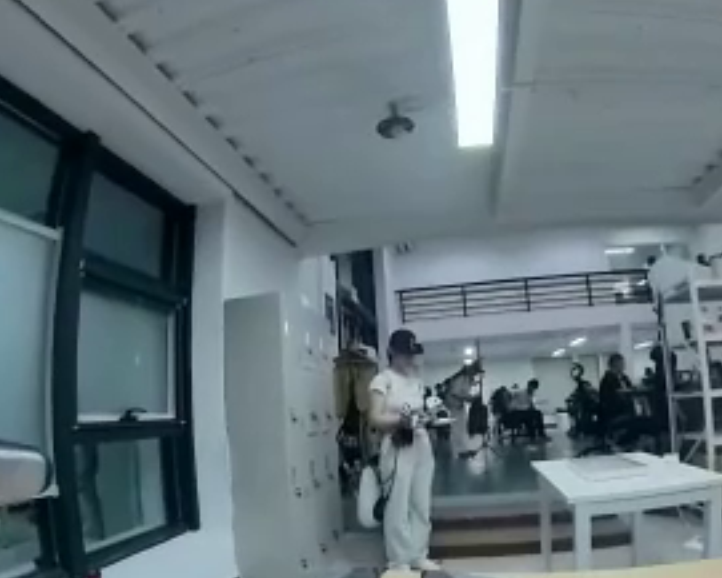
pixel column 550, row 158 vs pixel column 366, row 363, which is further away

pixel column 366, row 363

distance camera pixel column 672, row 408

2.63 m

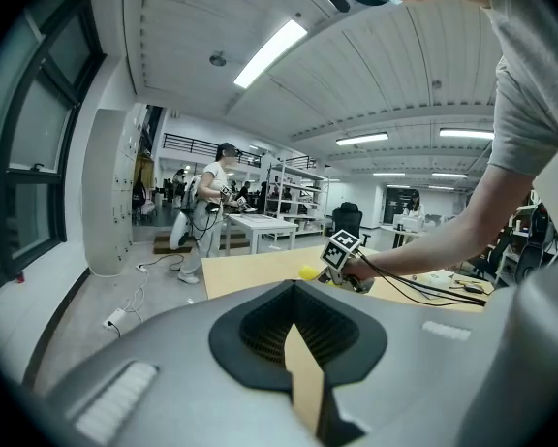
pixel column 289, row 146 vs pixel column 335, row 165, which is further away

pixel column 335, row 165

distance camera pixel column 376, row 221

4.70 m

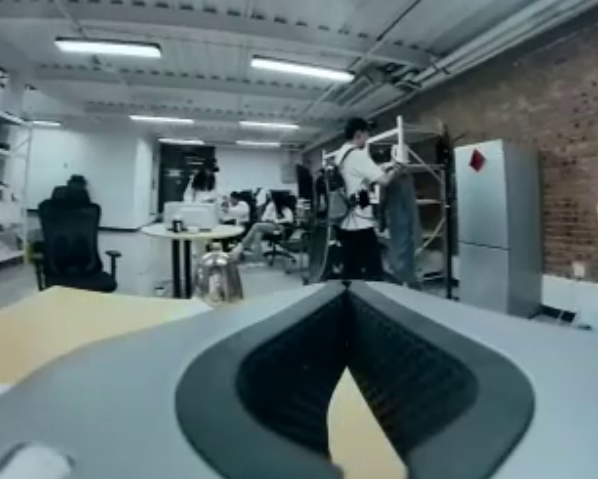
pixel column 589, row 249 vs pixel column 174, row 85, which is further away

pixel column 174, row 85

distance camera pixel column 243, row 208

4.98 m

